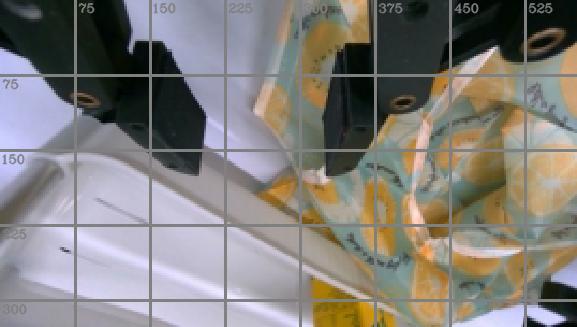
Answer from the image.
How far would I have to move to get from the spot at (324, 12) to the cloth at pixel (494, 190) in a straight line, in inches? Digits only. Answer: 7.9
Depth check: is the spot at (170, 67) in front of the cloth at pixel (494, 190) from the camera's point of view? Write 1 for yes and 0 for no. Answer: 1
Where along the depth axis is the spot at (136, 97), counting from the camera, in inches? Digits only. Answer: 2.9
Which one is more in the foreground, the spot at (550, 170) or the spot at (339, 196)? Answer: spot at (339, 196)
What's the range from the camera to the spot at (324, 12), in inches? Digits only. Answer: 6.1
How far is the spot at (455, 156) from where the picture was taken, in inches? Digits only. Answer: 8.4
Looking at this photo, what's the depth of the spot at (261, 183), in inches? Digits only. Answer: 9.1
